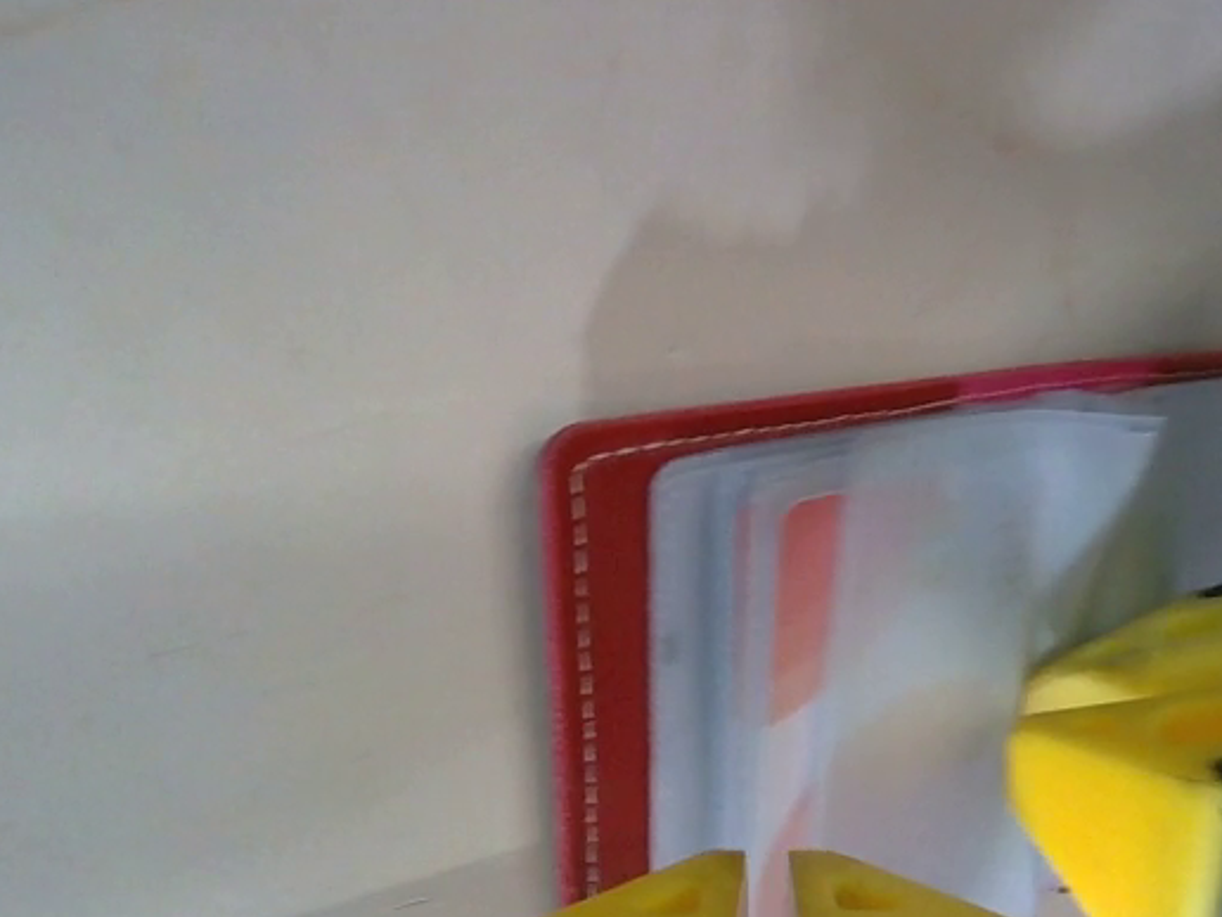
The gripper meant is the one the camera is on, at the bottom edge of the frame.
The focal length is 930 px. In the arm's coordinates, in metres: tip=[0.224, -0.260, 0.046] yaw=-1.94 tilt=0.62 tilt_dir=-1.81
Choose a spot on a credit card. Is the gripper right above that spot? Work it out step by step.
Credit card: pixel (808, 605)
Where the gripper would land: (660, 791)
Offset right in the image ≈ 0.020 m
Offset up in the image ≈ 0.020 m
Image right, in the arm's axes = (cos(yaw), sin(yaw)) = (cos(-1.94), sin(-1.94)) = (-0.361, -0.933)
Image up, in the arm's axes = (-sin(yaw), cos(yaw)) = (0.933, -0.361)
Move = offset right * image right + offset up * image up = 0.020 * (-0.361, -0.933) + 0.020 * (0.933, -0.361) = (0.011, -0.026) m
Target = tip + move = (0.224, -0.260) + (0.011, -0.026) = (0.235, -0.286) m
Length of the move = sqrt(0.011^2 + (-0.026)^2) = 0.028 m
Lined up (within 0.02 m)? 0.028 >= 0.02, so no
